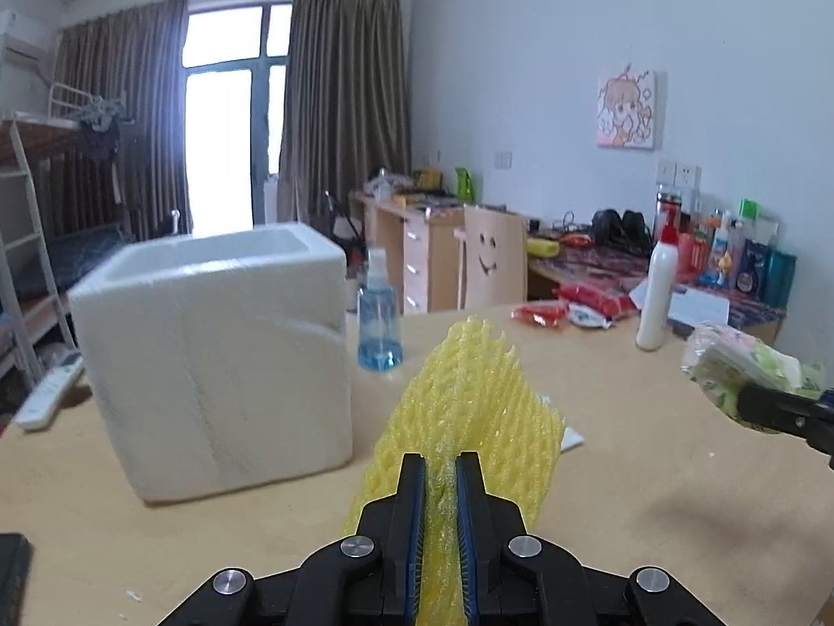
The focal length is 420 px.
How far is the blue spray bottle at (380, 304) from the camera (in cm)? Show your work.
Actual span ≈ 13.0 cm
Opposite edges: (380, 248), (380, 371)
Span in pixels = 371 − 248 = 123 px
Distance from the camera = focal length × actual span ÷ span in pixels = 420 × 13.0 ÷ 123 = 44.4 cm
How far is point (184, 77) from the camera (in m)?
2.41
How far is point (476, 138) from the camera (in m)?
2.26
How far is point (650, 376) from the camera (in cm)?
45.1
